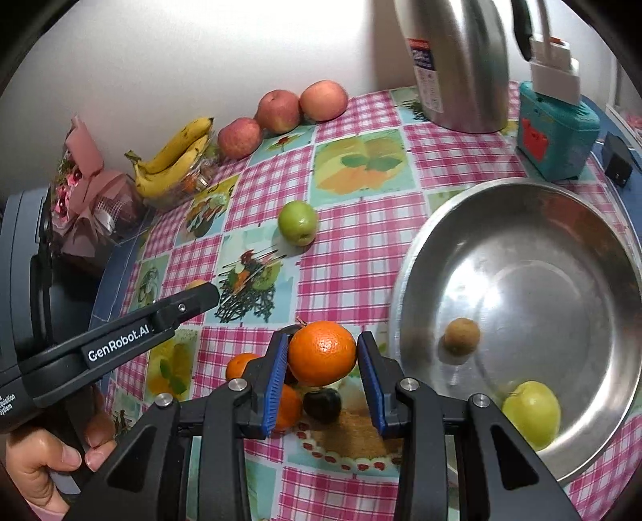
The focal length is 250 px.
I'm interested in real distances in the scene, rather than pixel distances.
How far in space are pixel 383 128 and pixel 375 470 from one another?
367mm

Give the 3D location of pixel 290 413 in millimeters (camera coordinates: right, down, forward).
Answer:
(-21, 97, 154)

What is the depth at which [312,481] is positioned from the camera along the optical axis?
0.14 m

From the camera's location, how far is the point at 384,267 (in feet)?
0.65

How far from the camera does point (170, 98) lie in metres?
0.32

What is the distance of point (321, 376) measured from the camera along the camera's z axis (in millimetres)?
112

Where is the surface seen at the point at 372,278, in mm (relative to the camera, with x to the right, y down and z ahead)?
(43, 2, 200)

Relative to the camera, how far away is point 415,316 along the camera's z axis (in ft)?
0.51

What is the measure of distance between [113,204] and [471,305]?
650mm

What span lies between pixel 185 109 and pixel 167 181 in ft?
0.53

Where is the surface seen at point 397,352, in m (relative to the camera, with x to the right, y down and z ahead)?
(0.047, 0.046, 0.138)

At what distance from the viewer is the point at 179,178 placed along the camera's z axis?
357mm

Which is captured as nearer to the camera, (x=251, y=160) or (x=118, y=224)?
(x=251, y=160)

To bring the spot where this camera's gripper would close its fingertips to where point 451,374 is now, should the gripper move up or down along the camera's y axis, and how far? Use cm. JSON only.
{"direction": "down", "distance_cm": 3.2}

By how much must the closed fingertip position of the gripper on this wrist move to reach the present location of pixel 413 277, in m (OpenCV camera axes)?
(0.061, -0.035, 0.027)

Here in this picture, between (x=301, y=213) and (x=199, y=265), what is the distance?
175mm

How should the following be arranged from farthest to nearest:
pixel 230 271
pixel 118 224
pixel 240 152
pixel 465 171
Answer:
pixel 118 224 > pixel 240 152 > pixel 230 271 > pixel 465 171

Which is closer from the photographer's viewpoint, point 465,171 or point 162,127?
point 465,171

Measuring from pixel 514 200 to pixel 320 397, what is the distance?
21.6cm

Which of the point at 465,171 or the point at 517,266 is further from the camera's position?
the point at 465,171

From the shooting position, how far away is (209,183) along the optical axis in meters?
0.40

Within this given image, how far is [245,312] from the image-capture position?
24.0 centimetres

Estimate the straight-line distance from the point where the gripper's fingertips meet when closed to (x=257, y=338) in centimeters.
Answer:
11.2

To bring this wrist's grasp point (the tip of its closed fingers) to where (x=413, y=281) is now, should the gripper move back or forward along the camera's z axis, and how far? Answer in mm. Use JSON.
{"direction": "forward", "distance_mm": 27}

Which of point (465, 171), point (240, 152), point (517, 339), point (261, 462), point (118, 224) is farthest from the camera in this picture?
point (118, 224)

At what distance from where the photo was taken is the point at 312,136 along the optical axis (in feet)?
1.05

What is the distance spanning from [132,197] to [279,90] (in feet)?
1.51
